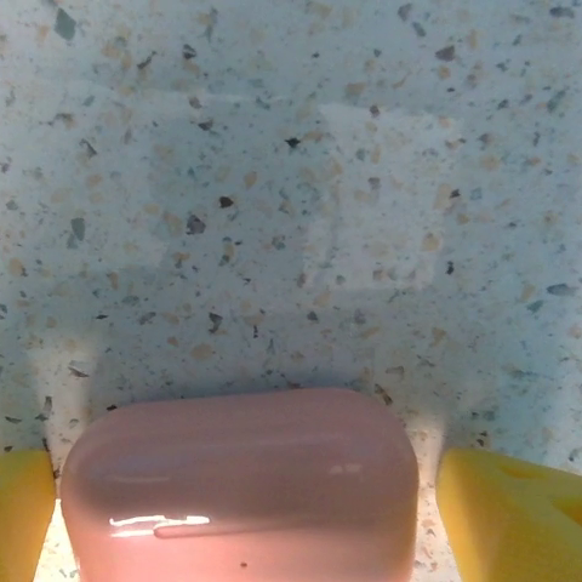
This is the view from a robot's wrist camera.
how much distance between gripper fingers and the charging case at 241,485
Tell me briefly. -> 23mm away.
